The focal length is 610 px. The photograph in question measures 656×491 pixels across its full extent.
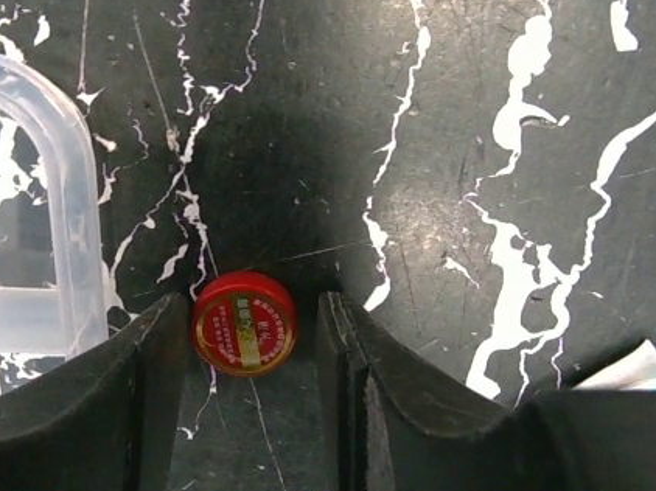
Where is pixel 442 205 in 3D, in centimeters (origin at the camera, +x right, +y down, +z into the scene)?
(2.6, -0.9, 14.4)

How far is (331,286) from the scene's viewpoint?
0.151 m

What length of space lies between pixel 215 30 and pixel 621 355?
129 mm

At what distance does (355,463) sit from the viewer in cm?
8.9

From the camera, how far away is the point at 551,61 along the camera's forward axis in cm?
13.3

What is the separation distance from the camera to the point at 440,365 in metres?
0.161

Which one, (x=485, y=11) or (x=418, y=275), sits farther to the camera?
(x=418, y=275)

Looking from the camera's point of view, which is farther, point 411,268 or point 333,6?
point 411,268

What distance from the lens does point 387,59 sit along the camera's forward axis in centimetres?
13.1

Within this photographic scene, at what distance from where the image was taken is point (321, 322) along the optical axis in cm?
13.5

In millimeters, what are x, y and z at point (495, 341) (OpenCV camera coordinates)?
(42, 24, 159)

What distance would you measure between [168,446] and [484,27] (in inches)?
4.22

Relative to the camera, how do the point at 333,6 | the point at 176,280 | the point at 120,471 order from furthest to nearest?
the point at 176,280
the point at 333,6
the point at 120,471

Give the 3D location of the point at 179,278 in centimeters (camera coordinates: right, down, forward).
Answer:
(-3.6, 0.8, 14.7)

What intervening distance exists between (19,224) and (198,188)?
0.044 metres

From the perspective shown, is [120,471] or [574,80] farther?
[574,80]

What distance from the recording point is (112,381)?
85 millimetres

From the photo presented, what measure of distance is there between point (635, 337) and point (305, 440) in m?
0.090

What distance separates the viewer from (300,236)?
145 millimetres

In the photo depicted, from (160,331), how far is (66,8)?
70 millimetres

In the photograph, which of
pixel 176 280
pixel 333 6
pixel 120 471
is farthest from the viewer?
pixel 176 280

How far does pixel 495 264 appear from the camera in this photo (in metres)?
0.151

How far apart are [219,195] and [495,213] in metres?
0.064
